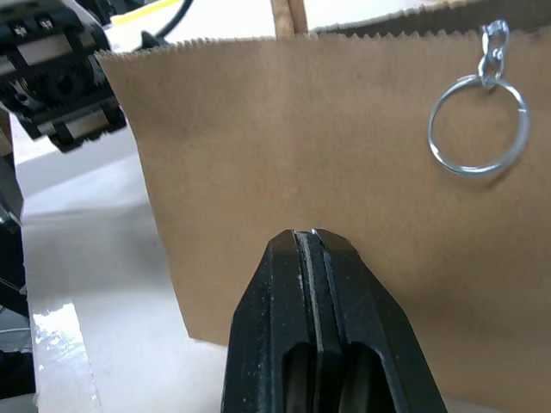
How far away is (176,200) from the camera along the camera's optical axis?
124mm

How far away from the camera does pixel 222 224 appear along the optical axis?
0.399 feet

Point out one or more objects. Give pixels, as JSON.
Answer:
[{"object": "silver key ring", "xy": [477, 129]}]

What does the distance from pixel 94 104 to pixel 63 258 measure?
13.1cm

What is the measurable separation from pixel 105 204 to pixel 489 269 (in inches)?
10.34

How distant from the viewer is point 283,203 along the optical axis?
10.7 cm

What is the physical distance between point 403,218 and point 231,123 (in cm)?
5.6

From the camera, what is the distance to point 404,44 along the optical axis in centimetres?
7.9

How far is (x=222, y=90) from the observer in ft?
0.337

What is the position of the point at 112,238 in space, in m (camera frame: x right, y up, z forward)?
(-0.112, -0.023, 0.239)

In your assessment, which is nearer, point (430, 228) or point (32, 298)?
point (430, 228)

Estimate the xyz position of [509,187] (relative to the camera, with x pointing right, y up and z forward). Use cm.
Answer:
(5.4, 0.4, 7.6)

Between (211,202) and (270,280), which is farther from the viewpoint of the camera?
(211,202)

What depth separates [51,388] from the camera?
0.170 metres

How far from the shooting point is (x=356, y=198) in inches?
3.71

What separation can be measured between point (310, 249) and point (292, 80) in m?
0.051

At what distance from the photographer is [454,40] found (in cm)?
7.5

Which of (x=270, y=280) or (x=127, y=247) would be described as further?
(x=127, y=247)
